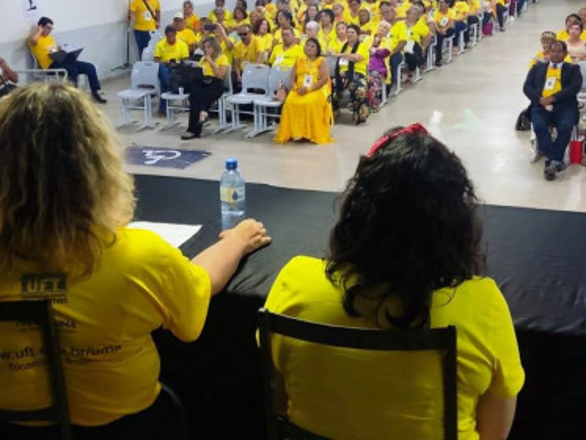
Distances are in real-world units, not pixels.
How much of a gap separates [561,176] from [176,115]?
4.63 metres

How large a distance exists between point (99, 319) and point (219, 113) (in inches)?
308

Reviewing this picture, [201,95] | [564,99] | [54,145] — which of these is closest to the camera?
[54,145]

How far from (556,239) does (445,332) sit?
3.90 feet

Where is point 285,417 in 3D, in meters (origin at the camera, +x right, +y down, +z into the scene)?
(-0.01, 0.37, 1.58)

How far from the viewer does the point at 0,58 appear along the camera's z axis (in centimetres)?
927

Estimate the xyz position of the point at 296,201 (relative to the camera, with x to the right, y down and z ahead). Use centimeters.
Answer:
(1, -6, 277)

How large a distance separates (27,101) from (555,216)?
174 centimetres

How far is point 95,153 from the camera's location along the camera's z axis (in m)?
1.59

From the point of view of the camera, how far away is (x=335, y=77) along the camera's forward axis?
29.3 ft

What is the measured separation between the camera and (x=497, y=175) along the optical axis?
274 inches

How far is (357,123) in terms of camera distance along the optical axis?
29.1 feet

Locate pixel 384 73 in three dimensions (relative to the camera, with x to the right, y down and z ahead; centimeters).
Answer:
(108, -174, 948)

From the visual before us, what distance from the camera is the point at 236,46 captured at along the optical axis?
9662 mm

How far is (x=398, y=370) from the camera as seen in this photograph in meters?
1.44

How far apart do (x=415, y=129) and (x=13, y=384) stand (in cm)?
94

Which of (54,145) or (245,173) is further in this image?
(245,173)

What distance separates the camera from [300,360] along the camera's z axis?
150 cm

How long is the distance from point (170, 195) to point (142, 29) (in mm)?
9719

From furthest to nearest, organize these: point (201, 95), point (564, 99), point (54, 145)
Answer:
point (201, 95) > point (564, 99) > point (54, 145)

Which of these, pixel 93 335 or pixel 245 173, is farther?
pixel 245 173

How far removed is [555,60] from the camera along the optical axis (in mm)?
7160
